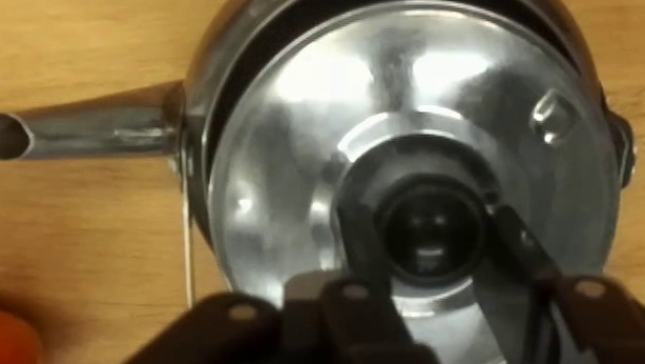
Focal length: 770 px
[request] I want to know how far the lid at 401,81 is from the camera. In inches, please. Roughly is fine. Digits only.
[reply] 7
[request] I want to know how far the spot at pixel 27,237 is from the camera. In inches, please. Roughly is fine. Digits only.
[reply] 11
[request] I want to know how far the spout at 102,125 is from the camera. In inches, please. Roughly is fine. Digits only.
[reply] 7
